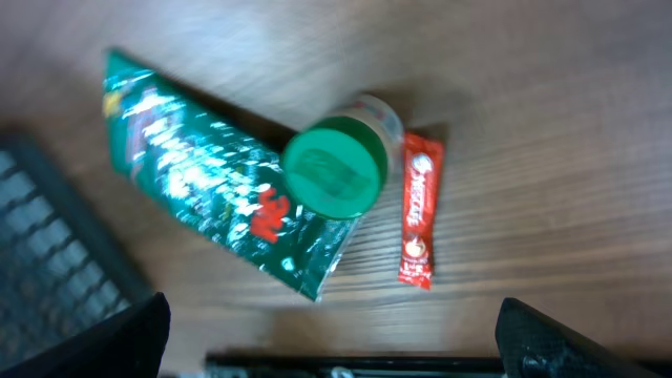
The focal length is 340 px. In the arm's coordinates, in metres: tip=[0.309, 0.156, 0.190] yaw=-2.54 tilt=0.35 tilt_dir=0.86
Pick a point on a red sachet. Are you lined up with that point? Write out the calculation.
Red sachet: pixel (423, 150)
Where the gripper would land: (423, 111)
Offset right in the picture ≈ 0.005 m
Offset up in the picture ≈ -0.028 m
Picture right, in the arm's axes = (cos(yaw), sin(yaw)) = (cos(-2.54), sin(-2.54)) = (-0.824, -0.566)
Picture up, in the arm's axes = (-sin(yaw), cos(yaw)) = (0.566, -0.824)
Move = offset right × picture right + offset up × picture up = 0.005 × (-0.824, -0.566) + (-0.028) × (0.566, -0.824) = (-0.020, 0.020) m
New position = tip + move = (0.309, 0.156) + (-0.020, 0.020) = (0.289, 0.176) m
Length of the move = √((-0.020)² + 0.020²) = 0.028 m
Lined up (within 0.02 m)? 0.028 ≥ 0.02, so no
